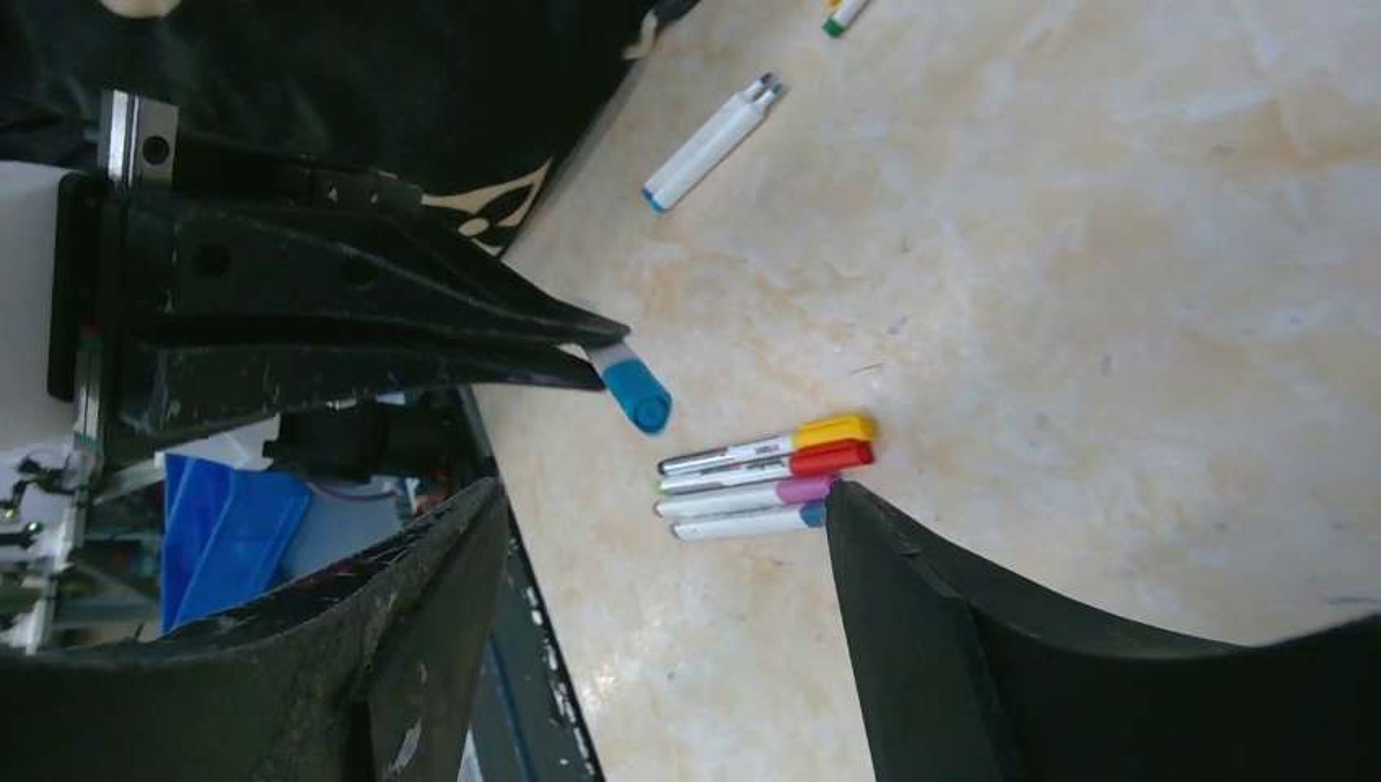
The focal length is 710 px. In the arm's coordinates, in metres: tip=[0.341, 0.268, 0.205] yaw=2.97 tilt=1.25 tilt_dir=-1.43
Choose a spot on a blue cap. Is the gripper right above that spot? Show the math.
Blue cap: at (635, 386)
Spot straight below the gripper: (999, 535)
Gap right in the picture ≈ -0.029 m
Gap up in the picture ≈ 0.032 m
Picture right, in the arm's axes = (cos(yaw), sin(yaw)) = (cos(2.97), sin(2.97)) = (-0.985, 0.171)
Picture up, in the arm's axes = (-sin(yaw), cos(yaw)) = (-0.171, -0.985)
Move = gap right × picture right + gap up × picture up = -0.029 × (-0.985, 0.171) + 0.032 × (-0.171, -0.985) = (0.023, -0.036) m
Goal = tip + move = (0.341, 0.268) + (0.023, -0.036) = (0.364, 0.232) m
Distance to move = √(0.023² + (-0.036)²) = 0.043 m
Lined up (within 0.02 m)? 0.043 ≥ 0.02, so no
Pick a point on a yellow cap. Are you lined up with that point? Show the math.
Yellow cap: at (850, 427)
Spot straight below the gripper: (999, 535)
Gap right in the picture ≈ -0.059 m
Gap up in the picture ≈ 0.051 m
Picture right, in the arm's axes = (cos(yaw), sin(yaw)) = (cos(2.97), sin(2.97)) = (-0.985, 0.171)
Picture up, in the arm's axes = (-sin(yaw), cos(yaw)) = (-0.171, -0.985)
Move = gap right × picture right + gap up × picture up = -0.059 × (-0.985, 0.171) + 0.051 × (-0.171, -0.985) = (0.049, -0.060) m
Goal = tip + move = (0.341, 0.268) + (0.049, -0.060) = (0.390, 0.208) m
Distance to move = √(0.049² + (-0.060)²) = 0.077 m
Lined up (within 0.02 m)? 0.077 ≥ 0.02, so no
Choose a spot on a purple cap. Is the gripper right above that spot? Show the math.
Purple cap: at (798, 489)
Spot straight below the gripper: (999, 535)
Gap right in the picture ≈ -0.091 m
Gap up in the picture ≈ 0.025 m
Picture right, in the arm's axes = (cos(yaw), sin(yaw)) = (cos(2.97), sin(2.97)) = (-0.985, 0.171)
Picture up, in the arm's axes = (-sin(yaw), cos(yaw)) = (-0.171, -0.985)
Move = gap right × picture right + gap up × picture up = -0.091 × (-0.985, 0.171) + 0.025 × (-0.171, -0.985) = (0.085, -0.040) m
Goal = tip + move = (0.341, 0.268) + (0.085, -0.040) = (0.426, 0.228) m
Distance to move = √(0.085² + (-0.040)²) = 0.094 m
Lined up (within 0.02 m)? 0.094 ≥ 0.02, so no
